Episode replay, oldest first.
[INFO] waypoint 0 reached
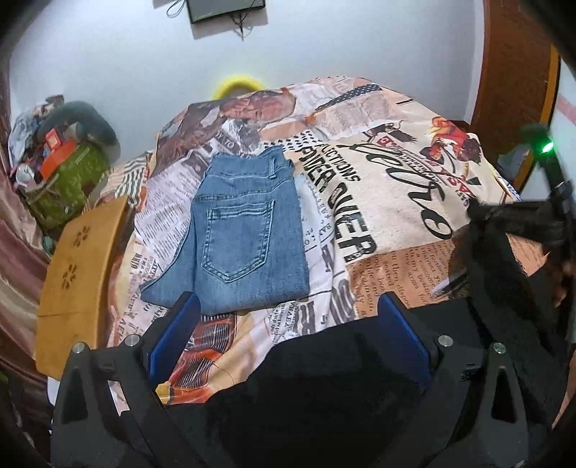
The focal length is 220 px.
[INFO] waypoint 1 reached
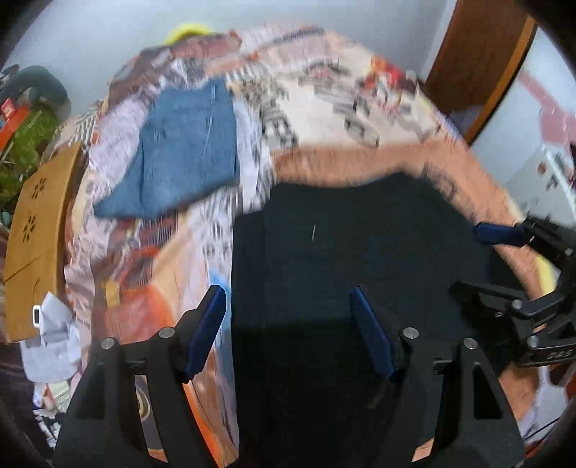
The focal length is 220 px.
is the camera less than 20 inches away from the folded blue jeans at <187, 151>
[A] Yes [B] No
[A]
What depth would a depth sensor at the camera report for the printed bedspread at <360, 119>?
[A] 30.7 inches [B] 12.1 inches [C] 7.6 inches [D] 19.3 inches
[B]
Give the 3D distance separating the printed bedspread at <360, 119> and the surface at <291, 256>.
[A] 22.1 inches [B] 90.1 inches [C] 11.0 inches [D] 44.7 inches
[C]
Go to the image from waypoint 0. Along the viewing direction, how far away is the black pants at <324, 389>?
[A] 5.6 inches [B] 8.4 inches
[A]
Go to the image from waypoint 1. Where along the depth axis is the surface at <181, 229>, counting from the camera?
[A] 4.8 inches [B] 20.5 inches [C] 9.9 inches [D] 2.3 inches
[C]
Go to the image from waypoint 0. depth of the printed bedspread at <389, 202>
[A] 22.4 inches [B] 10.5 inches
[B]
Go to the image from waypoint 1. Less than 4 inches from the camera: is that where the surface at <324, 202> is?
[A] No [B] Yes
[A]
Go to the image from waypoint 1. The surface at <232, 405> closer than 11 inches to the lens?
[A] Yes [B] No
[A]
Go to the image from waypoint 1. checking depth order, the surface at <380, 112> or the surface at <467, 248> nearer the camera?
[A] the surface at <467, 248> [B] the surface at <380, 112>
[A]
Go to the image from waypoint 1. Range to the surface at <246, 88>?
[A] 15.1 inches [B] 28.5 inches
[A]
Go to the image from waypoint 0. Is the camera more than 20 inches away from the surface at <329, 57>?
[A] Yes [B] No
[A]
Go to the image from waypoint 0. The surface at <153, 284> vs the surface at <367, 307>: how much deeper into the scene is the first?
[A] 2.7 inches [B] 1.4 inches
[A]
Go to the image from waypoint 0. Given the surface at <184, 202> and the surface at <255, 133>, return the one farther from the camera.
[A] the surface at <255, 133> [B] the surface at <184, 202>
[A]
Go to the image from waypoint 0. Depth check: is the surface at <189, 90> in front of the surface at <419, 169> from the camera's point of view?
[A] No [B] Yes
[A]
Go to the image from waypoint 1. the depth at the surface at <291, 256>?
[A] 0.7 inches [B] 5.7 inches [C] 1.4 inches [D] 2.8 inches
[B]
